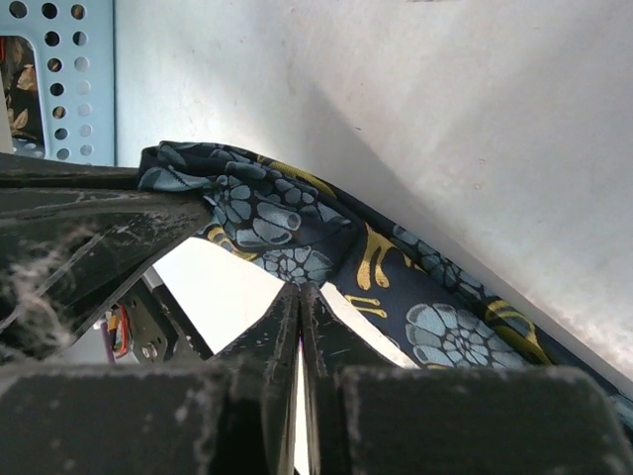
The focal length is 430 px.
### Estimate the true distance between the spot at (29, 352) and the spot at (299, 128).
13.1 cm

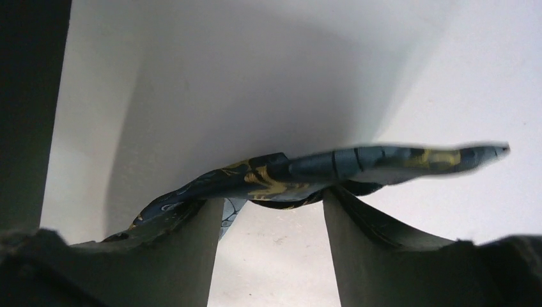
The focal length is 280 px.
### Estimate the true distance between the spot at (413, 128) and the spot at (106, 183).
18.8 cm

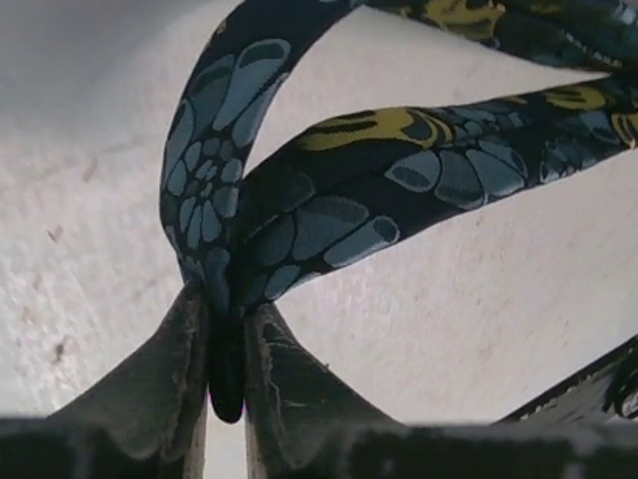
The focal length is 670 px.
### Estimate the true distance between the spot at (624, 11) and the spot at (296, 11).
10.2 cm

